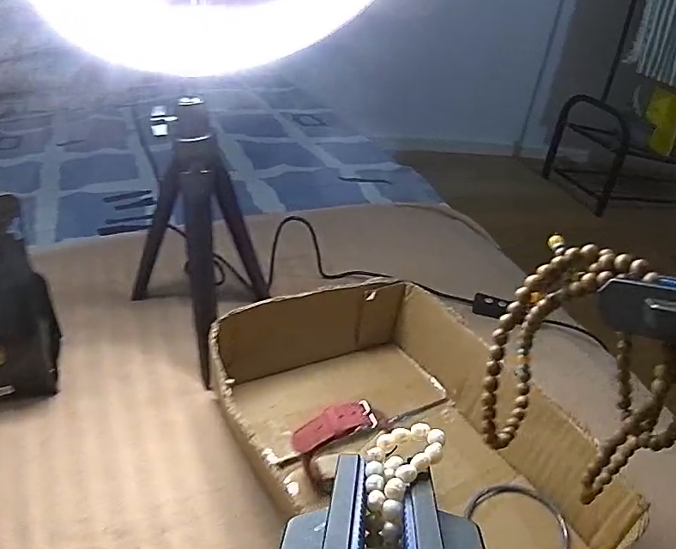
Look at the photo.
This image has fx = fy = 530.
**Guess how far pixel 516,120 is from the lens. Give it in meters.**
2.060 m.

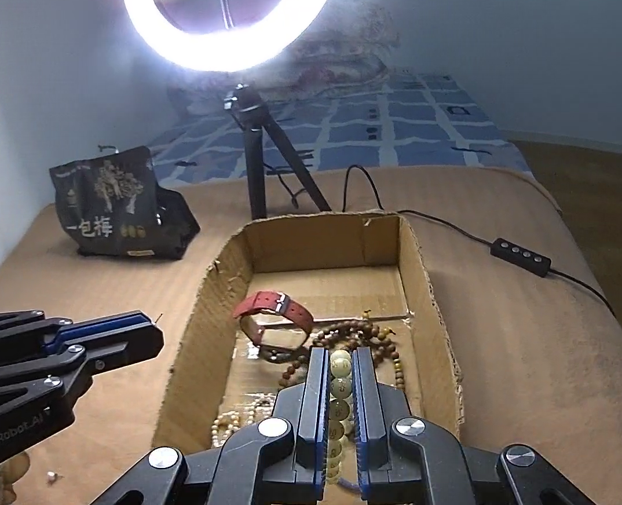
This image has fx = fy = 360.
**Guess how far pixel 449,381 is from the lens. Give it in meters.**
0.188 m.

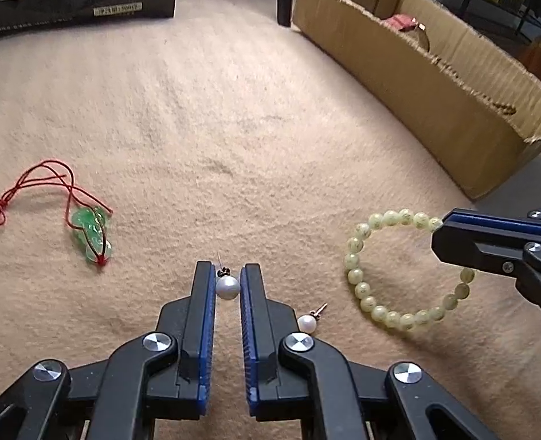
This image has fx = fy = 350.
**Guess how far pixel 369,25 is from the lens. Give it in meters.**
0.230 m.

